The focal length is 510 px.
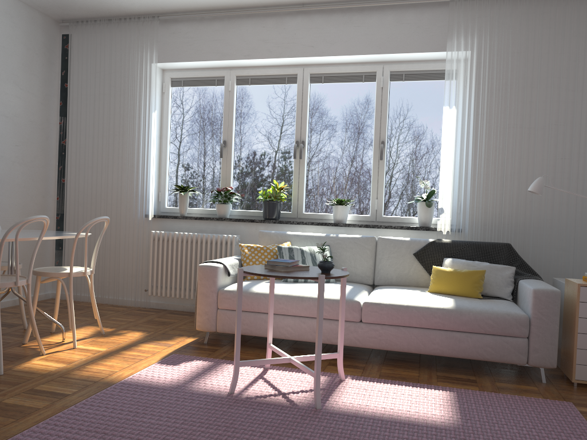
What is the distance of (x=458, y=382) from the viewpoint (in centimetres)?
312

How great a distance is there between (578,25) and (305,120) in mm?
2384

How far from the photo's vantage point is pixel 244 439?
2.19 metres

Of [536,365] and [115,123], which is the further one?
[115,123]

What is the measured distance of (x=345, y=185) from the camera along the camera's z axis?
191 inches

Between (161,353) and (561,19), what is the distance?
157 inches

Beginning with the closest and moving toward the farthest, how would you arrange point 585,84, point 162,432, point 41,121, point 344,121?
1. point 162,432
2. point 585,84
3. point 344,121
4. point 41,121

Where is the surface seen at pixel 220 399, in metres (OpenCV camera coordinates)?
(-0.38, 0.89, 2.64)

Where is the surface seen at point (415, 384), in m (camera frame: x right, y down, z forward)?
(0.73, 0.93, 3.02)

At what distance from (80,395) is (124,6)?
3729mm

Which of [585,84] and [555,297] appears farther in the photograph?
[585,84]

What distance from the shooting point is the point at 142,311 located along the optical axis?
16.1ft

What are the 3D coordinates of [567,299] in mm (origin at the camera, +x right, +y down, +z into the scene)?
(1798, 463, 3338)

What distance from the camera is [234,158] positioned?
16.9ft

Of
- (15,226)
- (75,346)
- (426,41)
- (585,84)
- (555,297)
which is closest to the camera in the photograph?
(15,226)

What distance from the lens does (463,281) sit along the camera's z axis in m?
3.57

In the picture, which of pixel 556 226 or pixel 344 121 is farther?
pixel 344 121

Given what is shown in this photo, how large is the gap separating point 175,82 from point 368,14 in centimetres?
208

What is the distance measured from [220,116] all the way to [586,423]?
13.2ft

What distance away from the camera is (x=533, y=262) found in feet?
13.6

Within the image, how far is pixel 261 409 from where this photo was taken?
8.30 ft

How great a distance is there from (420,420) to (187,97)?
13.1ft

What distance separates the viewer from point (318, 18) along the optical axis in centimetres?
464
